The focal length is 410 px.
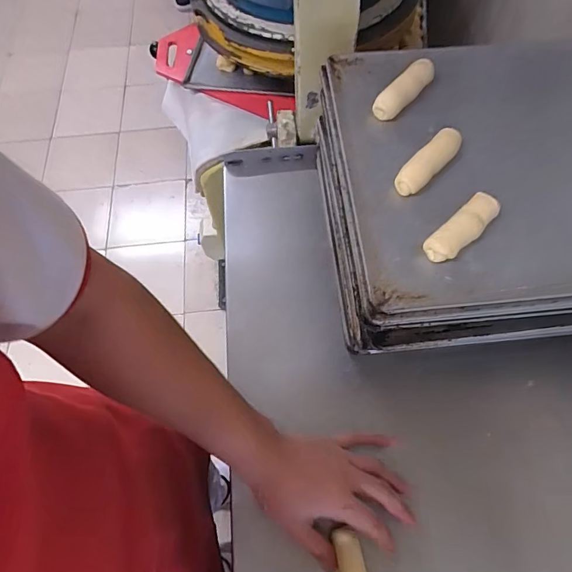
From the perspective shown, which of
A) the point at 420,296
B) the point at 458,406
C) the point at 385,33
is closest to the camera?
the point at 420,296

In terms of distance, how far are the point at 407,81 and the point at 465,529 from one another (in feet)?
1.642

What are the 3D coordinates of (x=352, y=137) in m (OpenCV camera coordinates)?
(0.073, -0.164, 0.453)

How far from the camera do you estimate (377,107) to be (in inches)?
17.98

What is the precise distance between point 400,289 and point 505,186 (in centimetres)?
18.3

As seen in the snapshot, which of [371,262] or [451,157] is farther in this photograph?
[451,157]

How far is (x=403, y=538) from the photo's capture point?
17.52 inches

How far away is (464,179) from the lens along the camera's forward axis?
0.437 meters

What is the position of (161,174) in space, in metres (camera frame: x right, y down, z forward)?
(-0.537, -0.479, 1.768)

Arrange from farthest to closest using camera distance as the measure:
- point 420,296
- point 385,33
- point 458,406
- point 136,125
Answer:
1. point 136,125
2. point 385,33
3. point 458,406
4. point 420,296

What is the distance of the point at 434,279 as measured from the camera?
1.260 feet

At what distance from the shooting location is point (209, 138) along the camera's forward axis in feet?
2.628

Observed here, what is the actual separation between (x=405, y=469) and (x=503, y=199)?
0.320 m

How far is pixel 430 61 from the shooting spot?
483 mm

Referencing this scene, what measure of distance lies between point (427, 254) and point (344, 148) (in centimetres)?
14.6

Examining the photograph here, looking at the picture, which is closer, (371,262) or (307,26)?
(371,262)

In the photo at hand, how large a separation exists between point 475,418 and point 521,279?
0.640 ft

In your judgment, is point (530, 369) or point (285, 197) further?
point (285, 197)

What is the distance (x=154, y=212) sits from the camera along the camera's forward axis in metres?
1.741

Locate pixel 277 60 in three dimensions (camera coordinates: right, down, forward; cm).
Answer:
(-1.4, -36.4, 66.4)

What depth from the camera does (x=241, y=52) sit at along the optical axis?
0.676 meters

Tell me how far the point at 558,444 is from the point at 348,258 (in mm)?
323

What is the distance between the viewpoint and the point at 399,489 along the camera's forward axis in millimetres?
437
